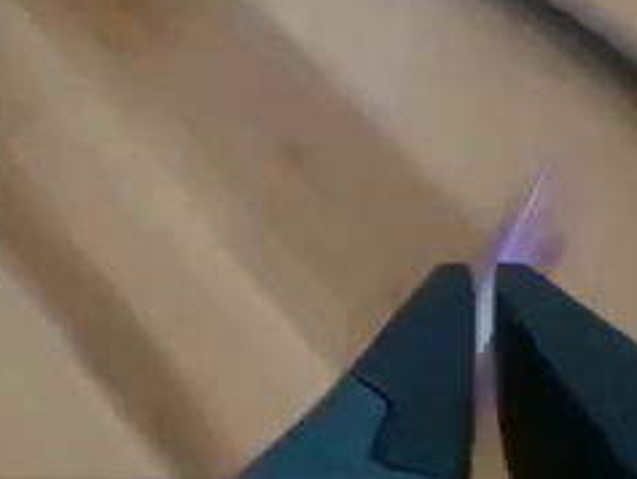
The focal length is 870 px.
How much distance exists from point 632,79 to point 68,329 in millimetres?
138

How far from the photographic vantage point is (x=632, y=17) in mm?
176

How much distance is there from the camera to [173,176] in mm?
205

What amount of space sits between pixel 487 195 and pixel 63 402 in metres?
0.107

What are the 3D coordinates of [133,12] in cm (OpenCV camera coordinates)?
(-4.5, -5.5, 21.2)

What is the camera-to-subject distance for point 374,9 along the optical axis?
0.636 feet

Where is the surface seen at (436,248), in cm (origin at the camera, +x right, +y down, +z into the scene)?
(2.6, 0.2, 18.5)

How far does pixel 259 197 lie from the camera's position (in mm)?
198

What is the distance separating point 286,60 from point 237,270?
0.049 meters

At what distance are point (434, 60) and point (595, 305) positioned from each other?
6.3cm

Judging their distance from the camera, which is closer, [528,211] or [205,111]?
[528,211]

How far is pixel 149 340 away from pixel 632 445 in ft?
0.502

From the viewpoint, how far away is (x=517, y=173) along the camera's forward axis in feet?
0.595

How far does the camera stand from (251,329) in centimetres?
19.6

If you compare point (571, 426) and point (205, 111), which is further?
point (205, 111)

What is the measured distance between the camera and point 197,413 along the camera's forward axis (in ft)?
0.650

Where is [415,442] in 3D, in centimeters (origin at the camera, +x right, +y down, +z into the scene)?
(0.7, 1.4, 6.4)

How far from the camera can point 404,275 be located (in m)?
0.187

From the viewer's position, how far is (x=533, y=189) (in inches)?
7.09

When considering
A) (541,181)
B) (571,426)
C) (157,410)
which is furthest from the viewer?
(157,410)

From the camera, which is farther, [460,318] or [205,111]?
[205,111]

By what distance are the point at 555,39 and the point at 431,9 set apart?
0.028 meters

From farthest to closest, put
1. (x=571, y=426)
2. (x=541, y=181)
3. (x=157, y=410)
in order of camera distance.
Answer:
(x=157, y=410)
(x=541, y=181)
(x=571, y=426)
